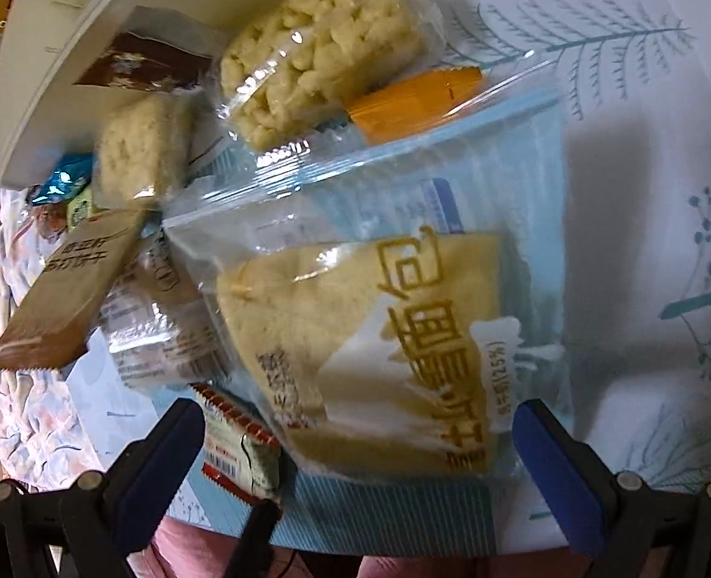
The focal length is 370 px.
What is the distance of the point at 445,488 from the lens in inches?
5.66

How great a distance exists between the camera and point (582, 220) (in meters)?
0.11

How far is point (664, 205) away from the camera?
0.09m

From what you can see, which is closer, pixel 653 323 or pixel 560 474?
pixel 560 474

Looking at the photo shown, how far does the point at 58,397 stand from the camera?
2.023 feet

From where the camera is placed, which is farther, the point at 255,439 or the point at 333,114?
the point at 255,439

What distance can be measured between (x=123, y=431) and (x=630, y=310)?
0.34 metres

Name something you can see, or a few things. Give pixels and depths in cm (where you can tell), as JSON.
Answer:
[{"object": "yellow cake packet", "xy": [358, 337]}, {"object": "puffed rice bar", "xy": [321, 54], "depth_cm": 10.2}, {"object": "orange packet", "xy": [417, 102], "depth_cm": 10.4}, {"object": "bin", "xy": [75, 29]}, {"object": "Lipo packet", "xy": [237, 445], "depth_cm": 16.9}]

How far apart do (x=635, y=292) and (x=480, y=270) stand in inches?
2.55

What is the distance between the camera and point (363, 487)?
160 mm

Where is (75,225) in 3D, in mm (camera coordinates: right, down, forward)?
(-196, -45, 200)

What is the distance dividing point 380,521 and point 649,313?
0.15 meters

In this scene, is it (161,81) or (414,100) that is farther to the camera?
(161,81)

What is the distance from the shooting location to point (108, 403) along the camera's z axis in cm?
25.0

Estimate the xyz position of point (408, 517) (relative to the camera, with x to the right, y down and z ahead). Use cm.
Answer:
(2.6, 11.1, 15.4)

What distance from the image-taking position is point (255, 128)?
0.11m

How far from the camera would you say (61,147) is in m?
0.17

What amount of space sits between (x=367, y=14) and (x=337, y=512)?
0.719 feet
